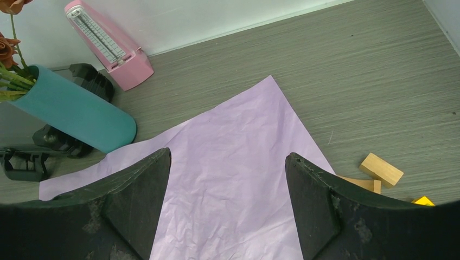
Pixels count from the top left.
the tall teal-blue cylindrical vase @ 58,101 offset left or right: Left: 28 centimetres.
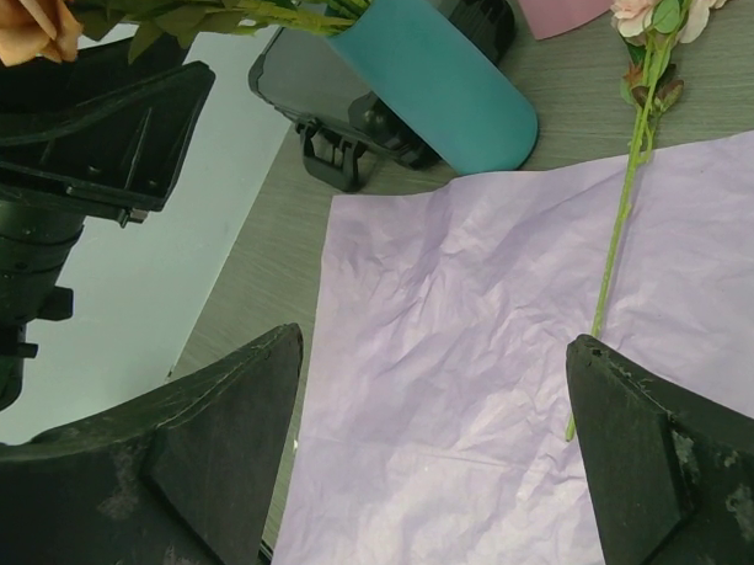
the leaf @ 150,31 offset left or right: Left: 15 centimetres.
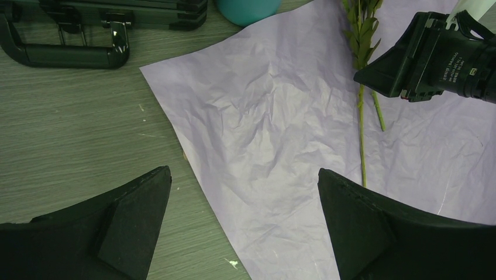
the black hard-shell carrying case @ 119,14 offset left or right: Left: 15 centimetres.
